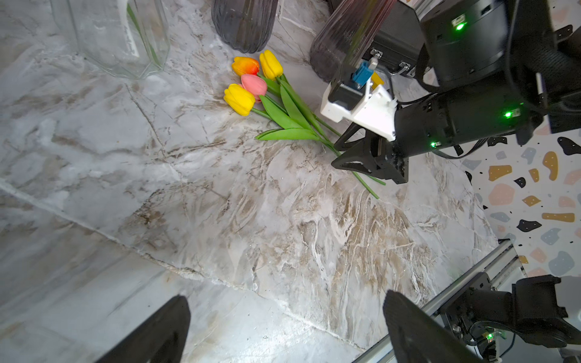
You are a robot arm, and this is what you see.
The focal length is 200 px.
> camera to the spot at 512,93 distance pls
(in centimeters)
Approximately 16.9 centimeters
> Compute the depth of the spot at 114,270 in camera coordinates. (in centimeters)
Approximately 20.4 centimeters
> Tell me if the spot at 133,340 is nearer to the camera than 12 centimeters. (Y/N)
Y
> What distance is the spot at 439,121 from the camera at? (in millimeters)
Approximately 205 millimeters
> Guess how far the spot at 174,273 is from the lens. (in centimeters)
Approximately 22.5 centimeters
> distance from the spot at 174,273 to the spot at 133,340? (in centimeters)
Approximately 17.9 centimeters
